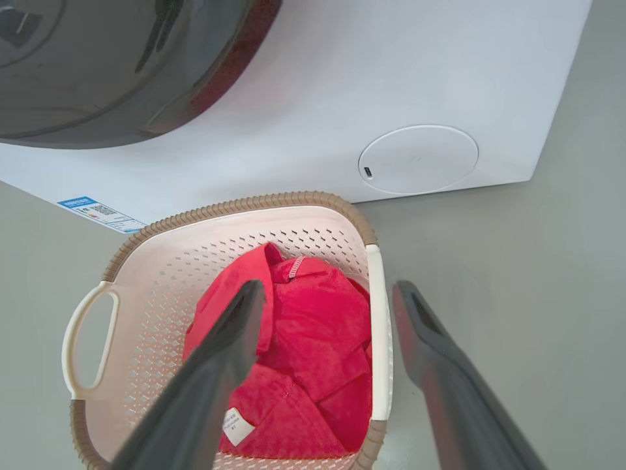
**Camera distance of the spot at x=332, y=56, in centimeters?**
Maybe 20.2 centimeters.

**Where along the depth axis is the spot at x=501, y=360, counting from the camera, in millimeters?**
299 millimeters.

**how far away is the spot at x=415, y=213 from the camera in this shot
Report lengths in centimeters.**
The depth is 37.8 centimeters.

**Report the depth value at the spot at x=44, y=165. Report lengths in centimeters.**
About 35.8 centimeters from the camera.

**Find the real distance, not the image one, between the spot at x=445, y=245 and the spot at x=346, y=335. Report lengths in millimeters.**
~152 millimeters

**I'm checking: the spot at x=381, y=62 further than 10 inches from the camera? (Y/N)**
N

